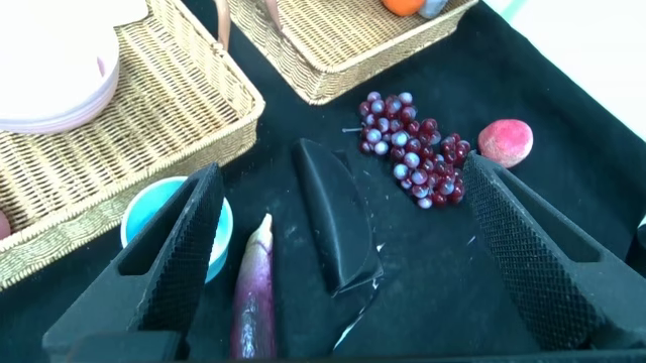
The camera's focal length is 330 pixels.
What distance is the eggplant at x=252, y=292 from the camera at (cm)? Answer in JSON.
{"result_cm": 29.2}
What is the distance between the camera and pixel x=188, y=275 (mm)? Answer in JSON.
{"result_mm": 90}
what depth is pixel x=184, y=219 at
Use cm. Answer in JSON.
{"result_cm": 9.1}
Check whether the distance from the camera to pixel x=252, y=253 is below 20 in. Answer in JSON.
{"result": true}
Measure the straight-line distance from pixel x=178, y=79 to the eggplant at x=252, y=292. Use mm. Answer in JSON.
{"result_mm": 278}
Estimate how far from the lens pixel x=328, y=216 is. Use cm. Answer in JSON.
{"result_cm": 34.8}
